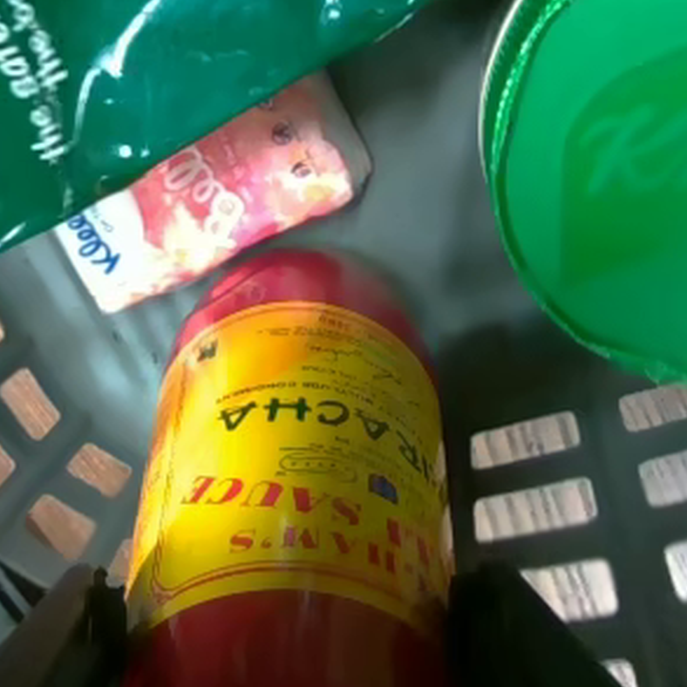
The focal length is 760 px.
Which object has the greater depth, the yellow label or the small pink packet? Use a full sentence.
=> Between the small pink packet and the yellow label, the one that lies farther from the camera is the small pink packet.
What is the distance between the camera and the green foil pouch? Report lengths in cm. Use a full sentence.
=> From the lens, the green foil pouch is about 12.5 cm away.
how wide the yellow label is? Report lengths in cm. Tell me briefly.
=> The yellow label has a width of 4.1 cm.
